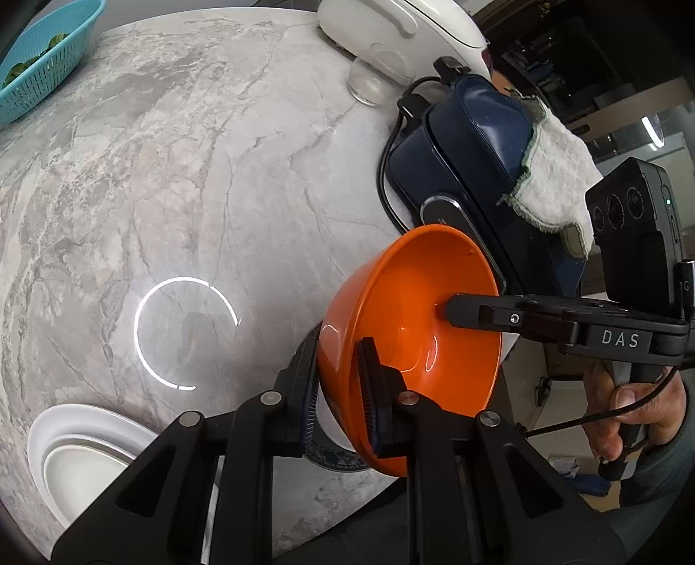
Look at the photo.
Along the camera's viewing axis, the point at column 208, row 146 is 22.5 cm out.
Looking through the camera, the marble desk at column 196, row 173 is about 21.7 cm away.
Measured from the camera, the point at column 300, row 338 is 23.9 cm away.
